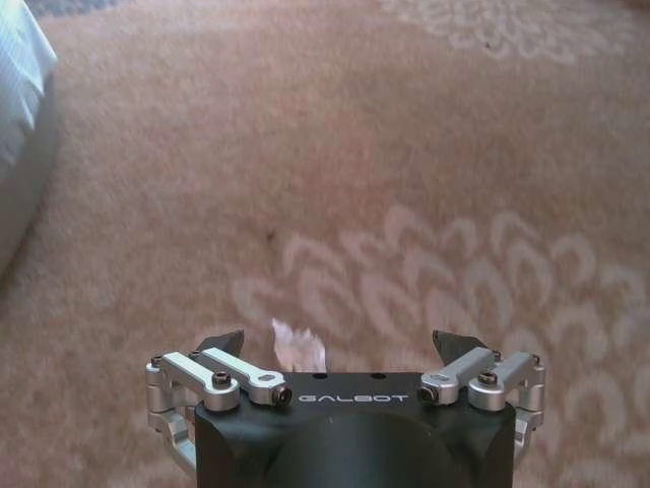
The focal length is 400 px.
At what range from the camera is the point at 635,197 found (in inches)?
15.11

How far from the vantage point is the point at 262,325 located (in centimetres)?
28.0

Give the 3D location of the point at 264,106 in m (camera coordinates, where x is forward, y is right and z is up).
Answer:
(0.446, -0.062, 0.158)

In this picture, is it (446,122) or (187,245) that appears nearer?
(187,245)

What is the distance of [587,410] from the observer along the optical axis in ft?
0.838

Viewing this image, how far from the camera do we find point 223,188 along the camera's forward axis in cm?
36.2

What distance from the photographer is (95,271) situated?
300 millimetres

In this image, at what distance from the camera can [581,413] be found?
0.834 feet

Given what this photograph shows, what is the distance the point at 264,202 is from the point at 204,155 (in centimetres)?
9.0

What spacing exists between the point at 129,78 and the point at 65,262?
269 mm

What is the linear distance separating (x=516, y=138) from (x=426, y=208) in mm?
164

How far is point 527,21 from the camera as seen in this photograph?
24.56 inches

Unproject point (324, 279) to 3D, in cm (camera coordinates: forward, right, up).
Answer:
(30.8, 0.4, -2.5)

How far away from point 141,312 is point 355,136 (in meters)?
0.271

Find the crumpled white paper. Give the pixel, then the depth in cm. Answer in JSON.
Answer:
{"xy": [297, 347], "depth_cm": 26.7}

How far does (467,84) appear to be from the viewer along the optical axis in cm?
49.6

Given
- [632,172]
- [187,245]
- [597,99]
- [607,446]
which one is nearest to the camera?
[607,446]

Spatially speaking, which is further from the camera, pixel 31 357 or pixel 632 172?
pixel 632 172
